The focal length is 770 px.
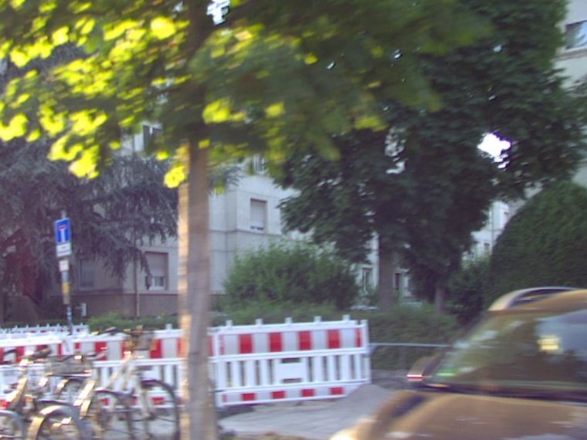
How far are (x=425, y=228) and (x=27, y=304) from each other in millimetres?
23872

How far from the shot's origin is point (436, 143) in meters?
12.1

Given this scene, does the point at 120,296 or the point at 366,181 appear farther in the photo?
the point at 120,296

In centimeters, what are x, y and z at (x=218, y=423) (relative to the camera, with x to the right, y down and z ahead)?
(-74, 195, 744)

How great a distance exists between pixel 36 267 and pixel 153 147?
23060mm

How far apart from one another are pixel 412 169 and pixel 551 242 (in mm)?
6898

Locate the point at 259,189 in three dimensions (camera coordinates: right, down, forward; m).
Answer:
(-1.81, -1.50, 40.49)

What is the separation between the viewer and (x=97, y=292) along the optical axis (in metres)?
32.8

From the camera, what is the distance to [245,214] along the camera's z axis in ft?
129

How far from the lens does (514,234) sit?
19605 mm

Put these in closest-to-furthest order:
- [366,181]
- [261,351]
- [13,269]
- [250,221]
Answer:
[261,351] → [366,181] → [13,269] → [250,221]

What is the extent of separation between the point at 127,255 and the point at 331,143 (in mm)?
20934

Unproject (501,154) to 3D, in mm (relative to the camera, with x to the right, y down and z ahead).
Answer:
(3190, -958, 12811)

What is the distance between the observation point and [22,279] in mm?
26495

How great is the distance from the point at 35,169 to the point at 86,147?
50.7ft

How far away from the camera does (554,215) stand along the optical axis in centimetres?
1905

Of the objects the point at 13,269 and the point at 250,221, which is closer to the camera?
the point at 13,269

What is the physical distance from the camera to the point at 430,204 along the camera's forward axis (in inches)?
495

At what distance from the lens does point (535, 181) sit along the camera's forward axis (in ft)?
43.5

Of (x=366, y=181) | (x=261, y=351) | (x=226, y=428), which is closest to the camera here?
(x=226, y=428)

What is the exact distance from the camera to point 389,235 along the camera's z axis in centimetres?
1256

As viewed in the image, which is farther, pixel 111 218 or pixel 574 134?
pixel 111 218

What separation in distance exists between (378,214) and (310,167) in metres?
34.2
